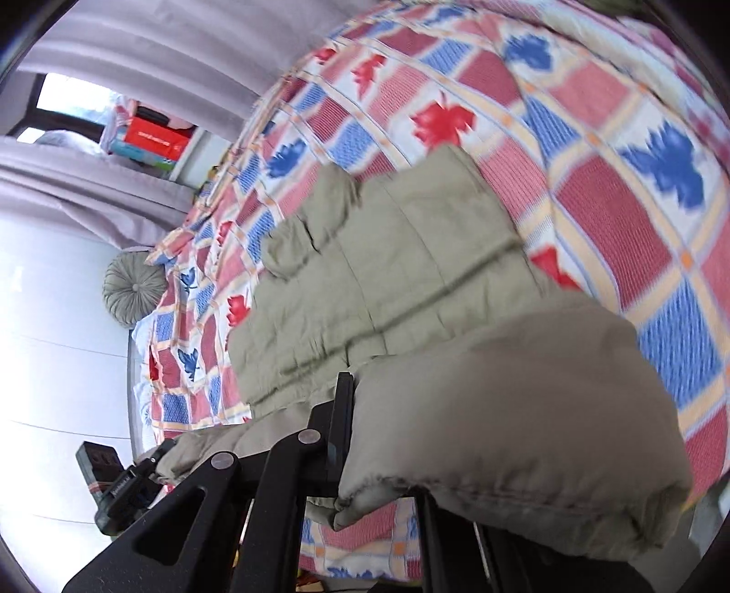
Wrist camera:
camera range to the point at <272, 82>: 704 millimeters.
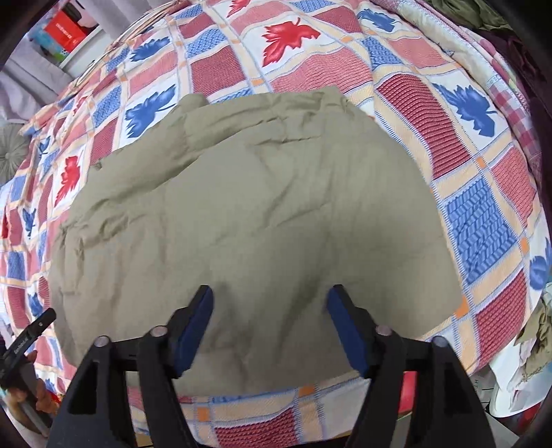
camera range to the point at <296, 160>: 150 millimeters.
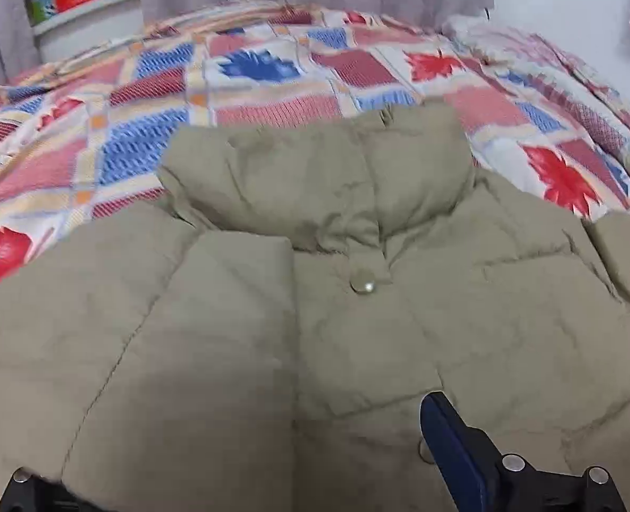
camera range to the point at <373, 451>: 122 millimeters.
